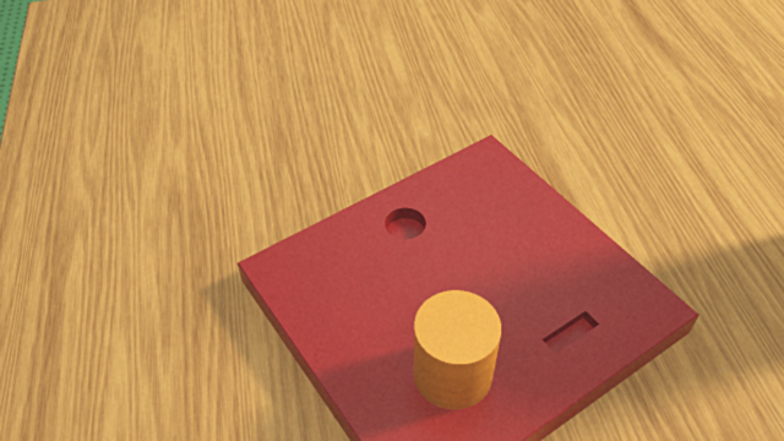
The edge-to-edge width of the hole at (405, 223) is 0.7 inches.
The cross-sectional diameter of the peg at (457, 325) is 1.1 inches.
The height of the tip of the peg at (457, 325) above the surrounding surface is 1.2 inches.
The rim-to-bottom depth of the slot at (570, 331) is 0.2 inches.
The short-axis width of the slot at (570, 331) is 0.3 inches.
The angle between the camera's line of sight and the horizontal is 49 degrees.
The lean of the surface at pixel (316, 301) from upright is 90 degrees.
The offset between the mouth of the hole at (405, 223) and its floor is 0.3 inches.
